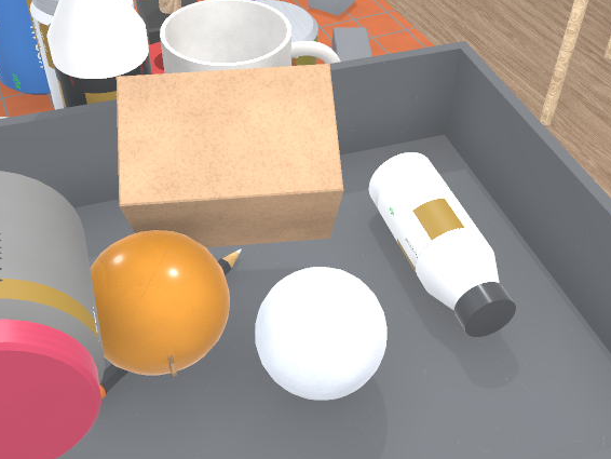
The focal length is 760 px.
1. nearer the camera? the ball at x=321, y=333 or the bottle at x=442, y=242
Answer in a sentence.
Of the ball at x=321, y=333 and the bottle at x=442, y=242, the lower depth value goes to the ball.
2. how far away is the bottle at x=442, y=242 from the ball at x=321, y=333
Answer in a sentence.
A straight line from the ball at x=321, y=333 to the bottle at x=442, y=242 would be 106 mm long.
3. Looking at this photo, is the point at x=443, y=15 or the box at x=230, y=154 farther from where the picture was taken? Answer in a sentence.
As for the point at x=443, y=15 and the box at x=230, y=154, the farther away is the point at x=443, y=15.
